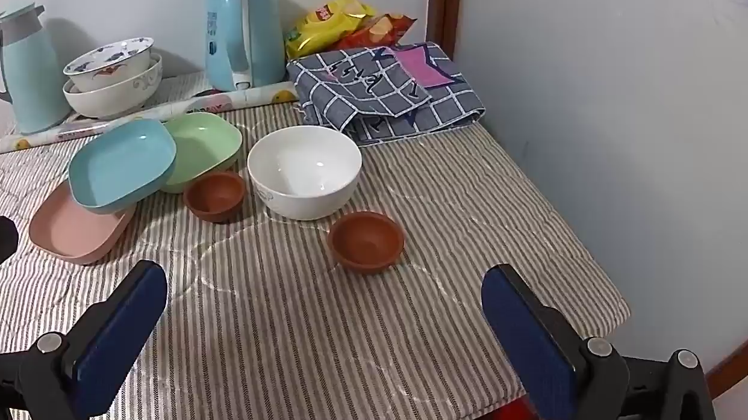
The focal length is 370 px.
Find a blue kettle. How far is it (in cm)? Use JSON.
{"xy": [245, 40], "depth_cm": 56.4}
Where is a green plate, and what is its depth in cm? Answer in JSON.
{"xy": [208, 143], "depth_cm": 51.9}
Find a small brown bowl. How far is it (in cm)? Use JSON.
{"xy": [365, 241], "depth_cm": 36.8}
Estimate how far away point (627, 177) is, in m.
0.379
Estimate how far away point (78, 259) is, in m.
0.327
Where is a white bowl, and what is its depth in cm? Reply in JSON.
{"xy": [305, 170], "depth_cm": 44.1}
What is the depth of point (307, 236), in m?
0.385
